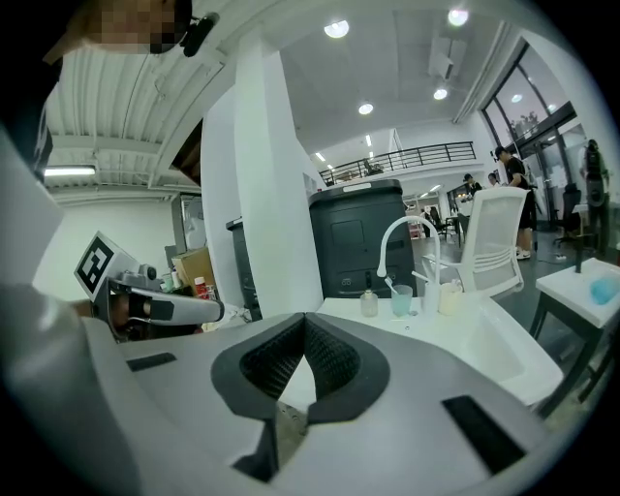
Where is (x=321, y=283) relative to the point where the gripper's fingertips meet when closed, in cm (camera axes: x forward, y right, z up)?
(62.6, 7.5, -14.7)

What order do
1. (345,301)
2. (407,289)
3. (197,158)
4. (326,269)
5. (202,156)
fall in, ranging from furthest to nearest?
(197,158) → (202,156) → (326,269) → (345,301) → (407,289)

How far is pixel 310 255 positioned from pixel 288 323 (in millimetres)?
578

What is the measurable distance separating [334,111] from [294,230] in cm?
518.6

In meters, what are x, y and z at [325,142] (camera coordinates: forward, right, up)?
(5.083, 0.680, 4.005)

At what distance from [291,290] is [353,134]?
6.207 meters

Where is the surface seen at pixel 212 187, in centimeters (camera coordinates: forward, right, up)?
(120.2, -90.7, 54.2)

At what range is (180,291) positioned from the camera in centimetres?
103.3

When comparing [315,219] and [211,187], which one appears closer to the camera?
[315,219]

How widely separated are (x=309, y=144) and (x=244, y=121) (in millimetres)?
5751

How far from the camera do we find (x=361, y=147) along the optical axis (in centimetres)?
501.7

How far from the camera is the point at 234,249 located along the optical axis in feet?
3.856

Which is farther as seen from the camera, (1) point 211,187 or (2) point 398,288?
(1) point 211,187

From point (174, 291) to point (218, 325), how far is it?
34.98 inches

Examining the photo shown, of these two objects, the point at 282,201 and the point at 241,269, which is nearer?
the point at 282,201

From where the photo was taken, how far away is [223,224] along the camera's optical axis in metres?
1.265

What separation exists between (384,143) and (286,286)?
6.579m

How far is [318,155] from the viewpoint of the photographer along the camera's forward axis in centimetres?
562.0

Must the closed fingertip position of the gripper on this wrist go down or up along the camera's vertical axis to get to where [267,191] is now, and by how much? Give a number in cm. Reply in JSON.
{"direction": "up", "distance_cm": 24.9}

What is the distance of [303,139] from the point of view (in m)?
4.835

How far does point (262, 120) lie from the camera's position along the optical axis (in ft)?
1.602

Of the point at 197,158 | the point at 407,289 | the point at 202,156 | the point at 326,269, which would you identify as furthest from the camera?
the point at 197,158

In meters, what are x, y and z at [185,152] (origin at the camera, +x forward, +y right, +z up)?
(1.703, -1.960, 1.473)

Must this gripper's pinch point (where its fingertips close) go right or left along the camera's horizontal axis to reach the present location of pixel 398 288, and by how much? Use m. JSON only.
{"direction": "right", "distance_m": 0.348}

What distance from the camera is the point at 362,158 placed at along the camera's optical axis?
5.160 metres

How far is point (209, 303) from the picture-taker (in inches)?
5.37

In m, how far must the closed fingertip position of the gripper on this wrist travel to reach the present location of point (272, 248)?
0.447
